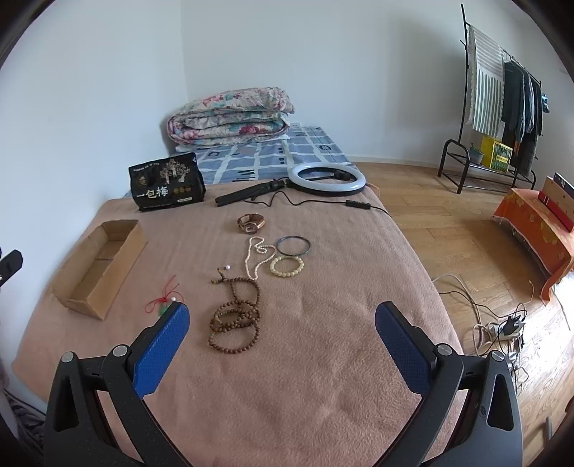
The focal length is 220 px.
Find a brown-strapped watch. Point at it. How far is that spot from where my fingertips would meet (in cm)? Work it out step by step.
Where the fingertips would meet: pixel (284, 300), depth ≈ 12.9 cm
Brown-strapped watch: pixel (250, 222), depth ≈ 49.0 cm
Ahead = object depth - fingertip depth = 49.0 - 12.9 = 36.1 cm
Right of the fingertips ≈ -7.3 cm
Down from the fingertips ≈ -7.3 cm
Total distance = √(ahead² + right² + down²) = √(36.1² + (-7.3)² + (-7.3)²) = 37.5 cm
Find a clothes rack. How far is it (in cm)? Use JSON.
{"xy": [463, 159], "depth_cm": 126.8}
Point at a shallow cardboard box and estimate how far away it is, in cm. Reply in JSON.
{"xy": [98, 287], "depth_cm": 29.8}
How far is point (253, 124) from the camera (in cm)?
113.3
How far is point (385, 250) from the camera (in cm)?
42.4
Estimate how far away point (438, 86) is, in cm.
120.8
